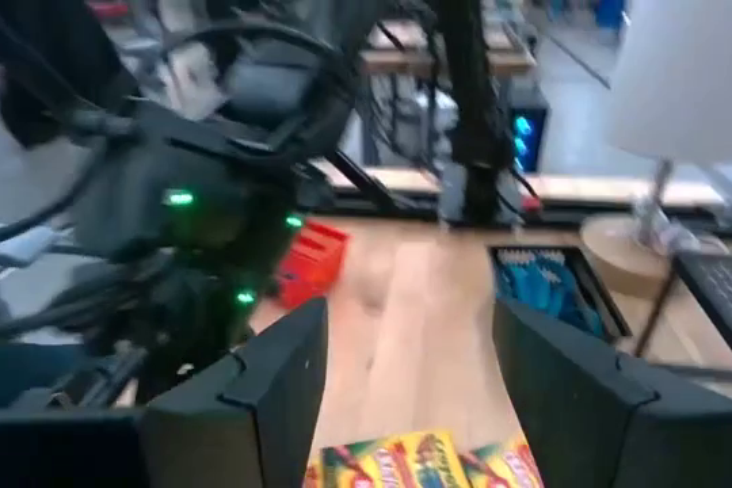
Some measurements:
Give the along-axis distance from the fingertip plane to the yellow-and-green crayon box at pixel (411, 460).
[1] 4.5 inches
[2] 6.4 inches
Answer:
[2]
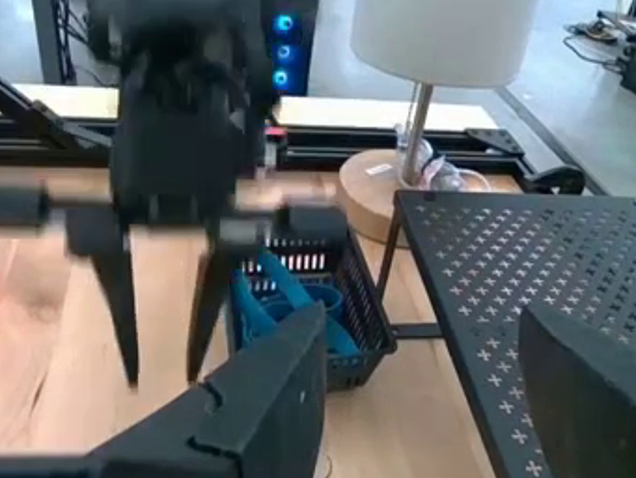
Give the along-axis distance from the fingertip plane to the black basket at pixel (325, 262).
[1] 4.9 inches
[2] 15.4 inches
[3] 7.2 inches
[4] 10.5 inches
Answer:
[2]
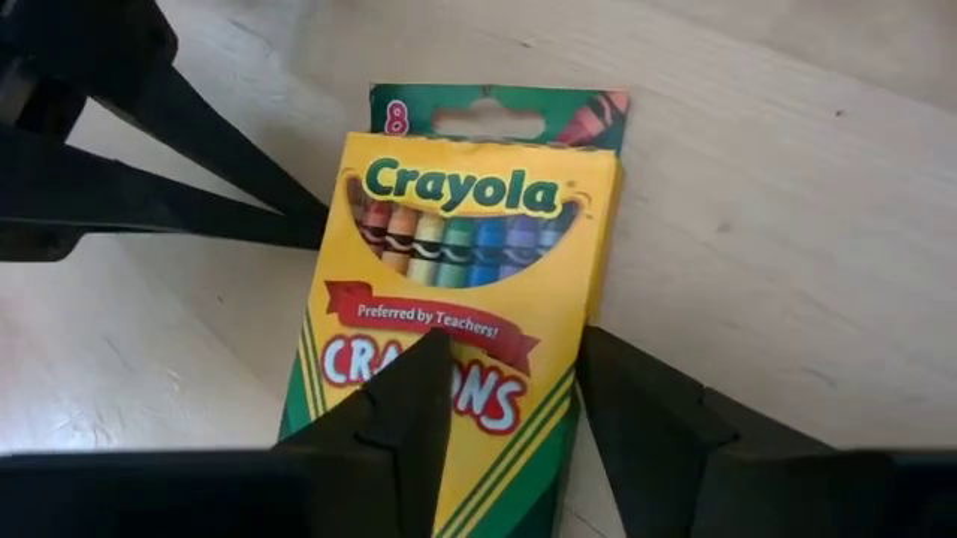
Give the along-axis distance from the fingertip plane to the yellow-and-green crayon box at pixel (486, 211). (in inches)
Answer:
0.3 inches
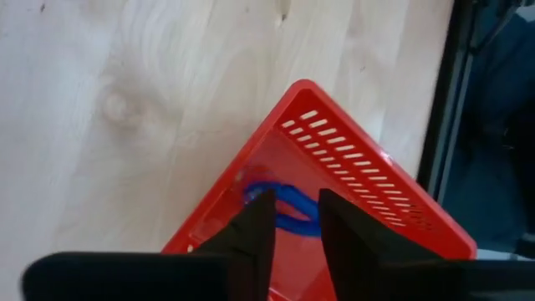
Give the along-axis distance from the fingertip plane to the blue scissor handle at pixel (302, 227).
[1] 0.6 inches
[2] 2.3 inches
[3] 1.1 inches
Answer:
[2]
